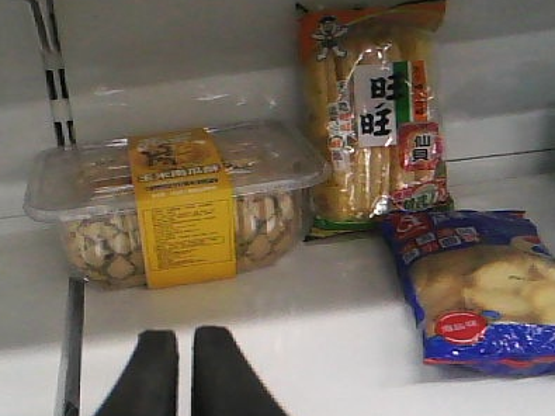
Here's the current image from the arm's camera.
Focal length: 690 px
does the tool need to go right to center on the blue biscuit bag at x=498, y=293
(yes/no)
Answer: Yes
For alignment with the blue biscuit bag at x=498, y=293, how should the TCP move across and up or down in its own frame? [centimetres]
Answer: 20.5 centimetres right; 14.1 centimetres down
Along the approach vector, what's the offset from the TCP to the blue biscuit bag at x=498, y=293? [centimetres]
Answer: 29.2 centimetres
